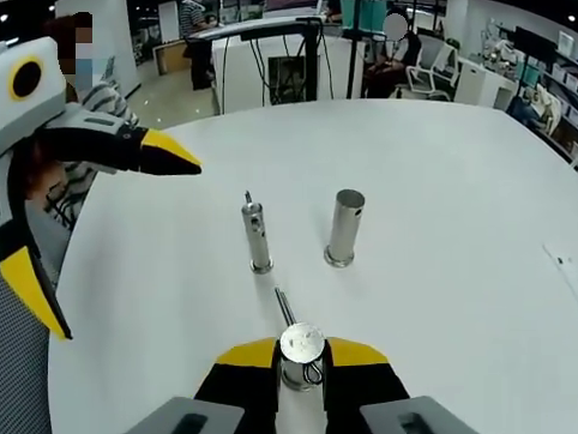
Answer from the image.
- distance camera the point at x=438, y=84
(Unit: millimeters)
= 2519
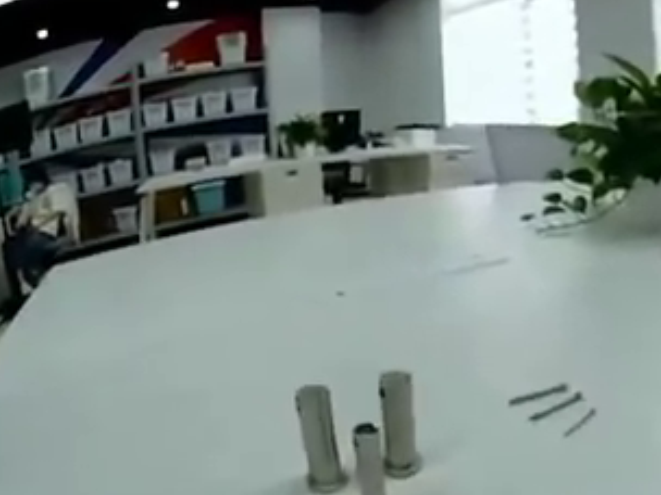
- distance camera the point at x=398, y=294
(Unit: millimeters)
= 543
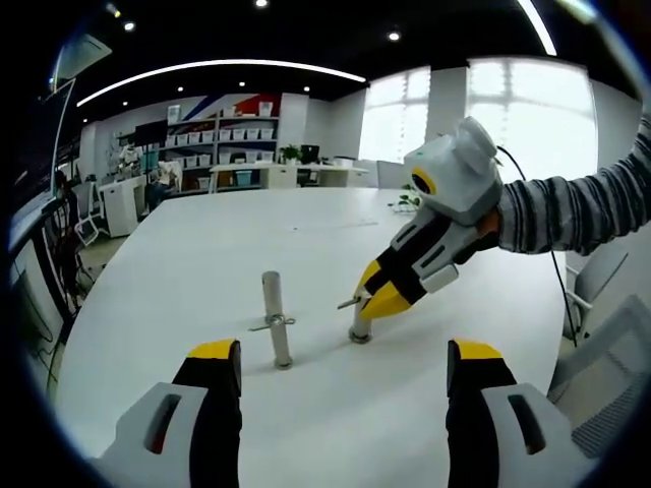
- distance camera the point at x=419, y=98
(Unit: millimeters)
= 2691
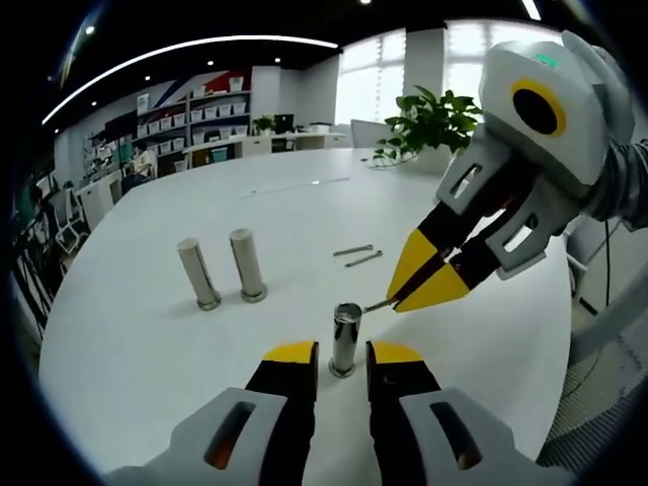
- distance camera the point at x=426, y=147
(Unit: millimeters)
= 678
